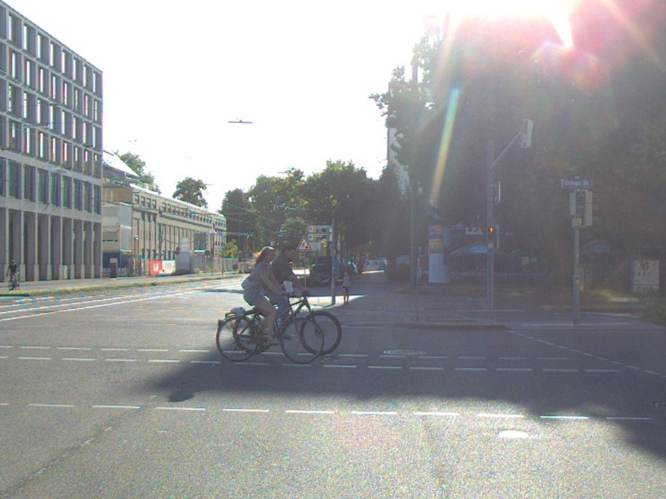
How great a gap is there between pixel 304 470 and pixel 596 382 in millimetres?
7345

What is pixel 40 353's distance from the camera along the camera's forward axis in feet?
58.2

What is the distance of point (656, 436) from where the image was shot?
9.93 m

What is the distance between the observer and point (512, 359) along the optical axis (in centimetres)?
1762

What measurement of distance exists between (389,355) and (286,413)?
7.11 metres

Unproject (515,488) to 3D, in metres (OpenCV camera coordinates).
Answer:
(1.32, 1.65, 7.44)

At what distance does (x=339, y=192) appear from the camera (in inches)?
2988

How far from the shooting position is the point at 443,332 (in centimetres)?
2288

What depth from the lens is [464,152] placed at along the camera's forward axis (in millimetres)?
45877

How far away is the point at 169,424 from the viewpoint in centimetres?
1032

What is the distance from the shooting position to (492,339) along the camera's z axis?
21.3 metres

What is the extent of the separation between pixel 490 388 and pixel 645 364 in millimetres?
4330

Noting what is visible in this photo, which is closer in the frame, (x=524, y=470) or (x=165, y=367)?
(x=524, y=470)

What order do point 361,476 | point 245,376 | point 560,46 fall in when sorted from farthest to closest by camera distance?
1. point 560,46
2. point 245,376
3. point 361,476

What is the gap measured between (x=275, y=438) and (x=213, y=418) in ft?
4.05

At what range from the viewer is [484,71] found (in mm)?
45844

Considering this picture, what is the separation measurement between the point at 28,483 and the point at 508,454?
12.9 feet

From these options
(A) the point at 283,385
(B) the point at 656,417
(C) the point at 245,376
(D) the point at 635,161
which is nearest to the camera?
(B) the point at 656,417

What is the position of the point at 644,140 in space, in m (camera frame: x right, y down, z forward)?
(12.47, -4.18, 40.88)

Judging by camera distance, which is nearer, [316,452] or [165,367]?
[316,452]

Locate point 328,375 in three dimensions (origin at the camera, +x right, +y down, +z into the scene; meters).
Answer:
(-0.06, 1.73, 14.97)

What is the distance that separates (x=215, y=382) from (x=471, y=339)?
8679mm

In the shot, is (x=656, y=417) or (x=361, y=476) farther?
(x=656, y=417)
